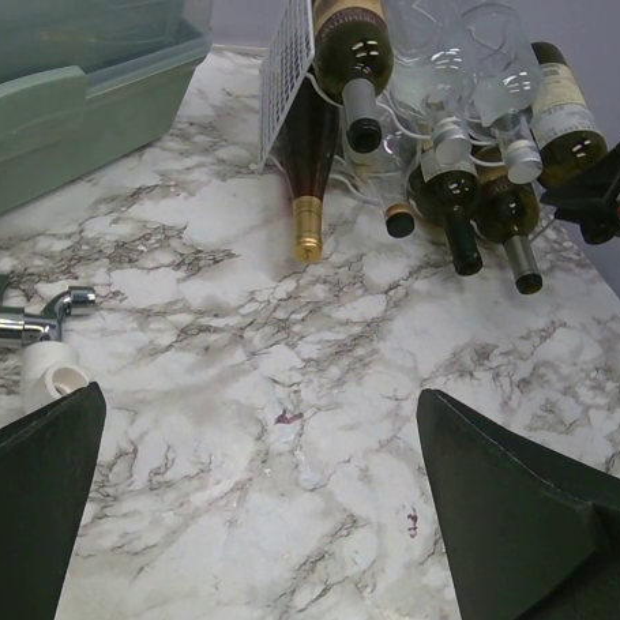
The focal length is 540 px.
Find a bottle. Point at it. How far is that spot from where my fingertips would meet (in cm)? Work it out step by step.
Where the fingertips would meet: pixel (259, 401), depth ~ 14.9 cm
Bottle: pixel (353, 64), depth ~ 47.5 cm
Forward = object depth - fingertip depth = 47.5 - 14.9 = 32.6 cm
Right of the fingertips ~ 6.9 cm
Down from the fingertips ~ -26.0 cm
Straight-line distance = sqrt(forward**2 + right**2 + down**2) = sqrt(32.6**2 + 6.9**2 + (-26.0)**2) = 42.3 cm
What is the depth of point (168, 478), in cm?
38.2
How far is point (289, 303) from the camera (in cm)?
51.3
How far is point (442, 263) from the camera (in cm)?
63.9
